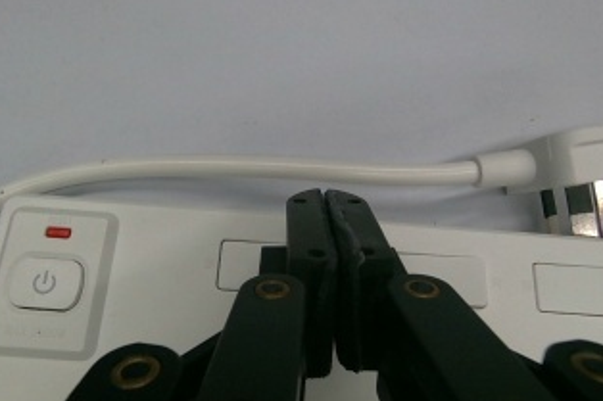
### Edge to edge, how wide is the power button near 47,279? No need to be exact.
approximately 18 mm

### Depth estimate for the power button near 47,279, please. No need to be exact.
approximately 108 mm

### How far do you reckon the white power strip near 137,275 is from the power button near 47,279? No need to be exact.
approximately 23 mm

